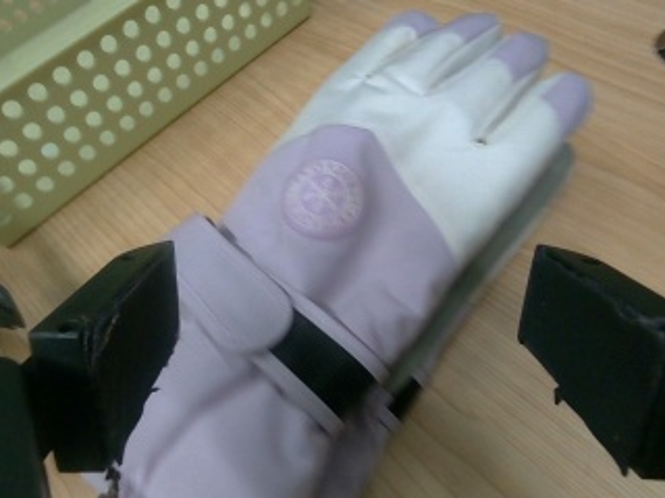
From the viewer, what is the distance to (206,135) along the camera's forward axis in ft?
0.940

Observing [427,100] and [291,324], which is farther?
[427,100]

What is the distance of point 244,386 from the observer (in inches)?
5.26

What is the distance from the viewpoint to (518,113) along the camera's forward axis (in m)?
0.176

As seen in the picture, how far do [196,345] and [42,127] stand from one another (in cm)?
17.0

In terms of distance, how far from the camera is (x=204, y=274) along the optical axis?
15.4cm

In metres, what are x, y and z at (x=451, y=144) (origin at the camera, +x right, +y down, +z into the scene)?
(0.043, -0.039, 0.169)

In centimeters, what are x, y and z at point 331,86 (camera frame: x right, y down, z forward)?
(-0.1, -7.2, 19.8)

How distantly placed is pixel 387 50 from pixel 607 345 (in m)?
0.171

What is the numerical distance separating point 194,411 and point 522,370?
0.445 ft

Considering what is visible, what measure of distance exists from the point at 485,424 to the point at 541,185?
0.362 ft

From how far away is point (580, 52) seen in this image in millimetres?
288

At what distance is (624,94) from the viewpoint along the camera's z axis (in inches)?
10.49

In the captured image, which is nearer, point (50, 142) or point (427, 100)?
point (427, 100)

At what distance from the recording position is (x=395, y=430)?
186mm

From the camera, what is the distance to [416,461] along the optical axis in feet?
0.590

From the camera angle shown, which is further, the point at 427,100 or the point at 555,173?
the point at 555,173
